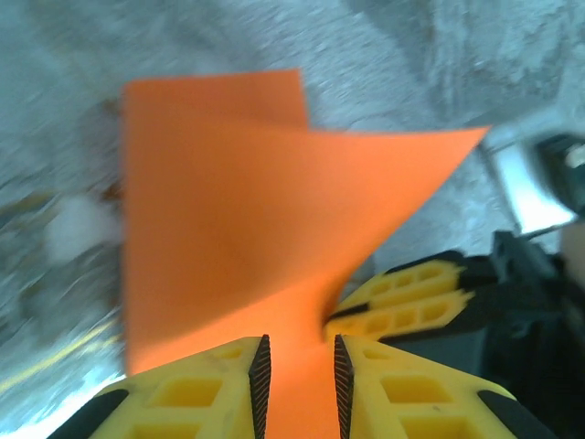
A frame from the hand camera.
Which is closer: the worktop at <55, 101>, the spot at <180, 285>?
The worktop at <55, 101> is nearer.
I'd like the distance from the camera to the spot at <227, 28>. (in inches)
It's 4.9 inches away.
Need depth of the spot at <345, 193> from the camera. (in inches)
Roughly 6.7 inches.
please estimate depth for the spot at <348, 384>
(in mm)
About 72 millimetres from the camera.
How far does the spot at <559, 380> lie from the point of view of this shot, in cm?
About 11.9 centimetres from the camera.
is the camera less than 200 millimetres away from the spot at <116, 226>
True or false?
true
